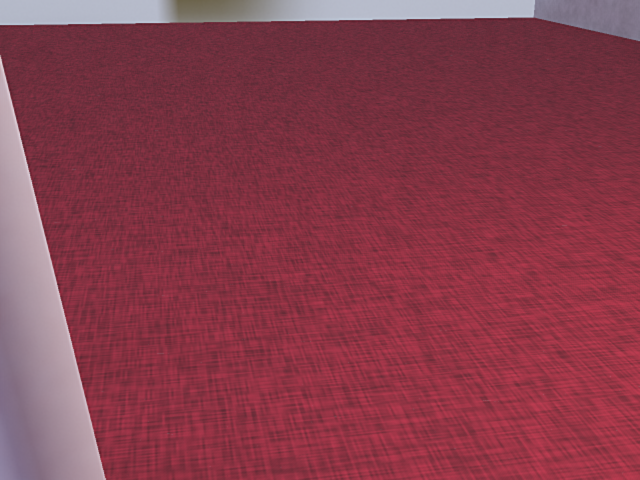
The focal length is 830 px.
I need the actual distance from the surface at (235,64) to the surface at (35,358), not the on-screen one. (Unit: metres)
~2.99 meters
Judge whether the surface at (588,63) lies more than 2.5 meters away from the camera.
yes
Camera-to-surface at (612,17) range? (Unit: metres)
It's 4.22 meters away.
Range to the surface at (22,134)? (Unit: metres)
I'd say 2.11 meters.
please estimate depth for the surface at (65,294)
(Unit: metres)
1.18 meters.
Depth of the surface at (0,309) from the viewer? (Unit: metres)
The surface at (0,309) sits about 0.33 meters away.
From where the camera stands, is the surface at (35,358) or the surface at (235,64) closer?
The surface at (35,358) sits closer.
